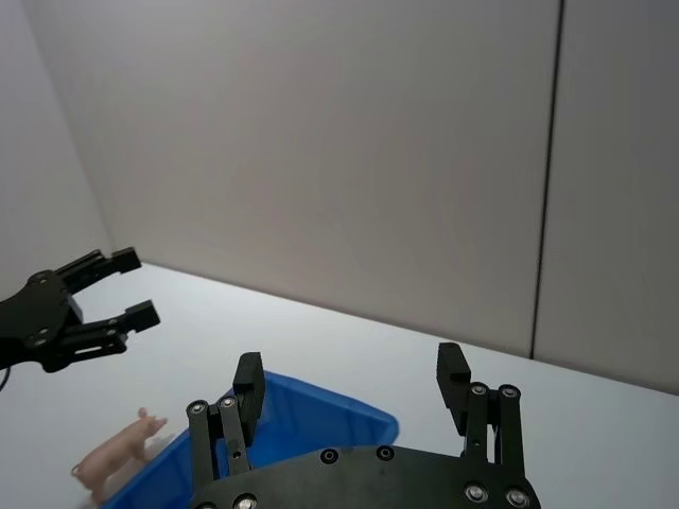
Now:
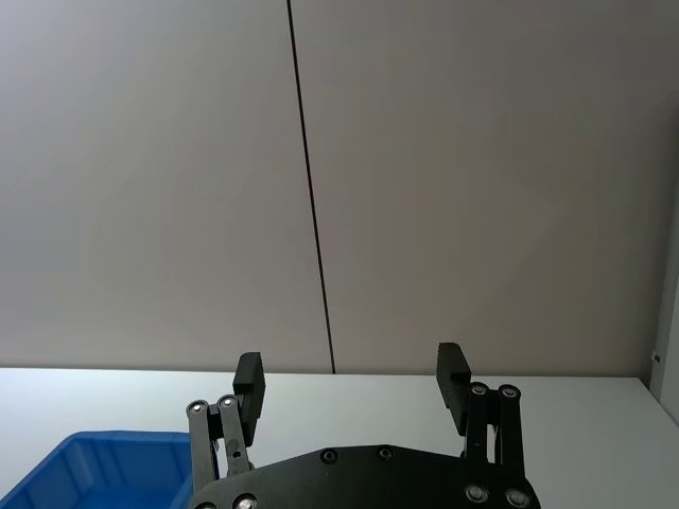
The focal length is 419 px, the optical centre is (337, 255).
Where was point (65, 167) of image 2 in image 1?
[266, 88]
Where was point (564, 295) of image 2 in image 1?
out of view
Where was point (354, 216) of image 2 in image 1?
[612, 172]
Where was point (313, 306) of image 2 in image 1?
[521, 279]
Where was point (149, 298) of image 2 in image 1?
[333, 236]
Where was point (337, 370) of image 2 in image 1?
[536, 356]
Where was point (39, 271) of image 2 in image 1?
[237, 194]
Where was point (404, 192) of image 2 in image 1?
out of view
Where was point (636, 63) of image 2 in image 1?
out of view
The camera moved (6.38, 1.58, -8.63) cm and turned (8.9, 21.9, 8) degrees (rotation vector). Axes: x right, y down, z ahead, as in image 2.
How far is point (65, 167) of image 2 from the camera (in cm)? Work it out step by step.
In image 1: (266, 88)
Lens distortion: small
Corrected for the turn = (266, 88) rotated by (-8.9, -21.9, -8) degrees = (67, 164)
Parallax in y = 164 - 167 = -3 px, too small to triangulate
Depth ≈ 61.8 cm
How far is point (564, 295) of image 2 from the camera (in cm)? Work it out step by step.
In image 1: out of view, so can't triangulate
Depth ≈ 54.1 cm
